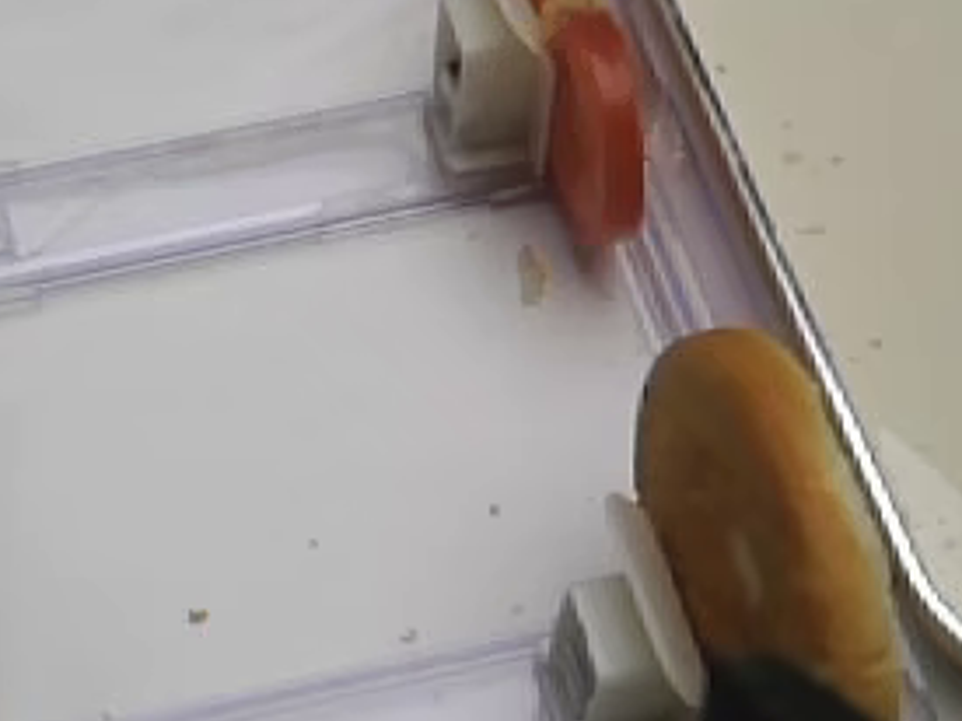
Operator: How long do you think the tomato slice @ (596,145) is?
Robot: 4.9 cm.
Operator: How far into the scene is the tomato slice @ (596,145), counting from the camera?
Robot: 34.0 cm.
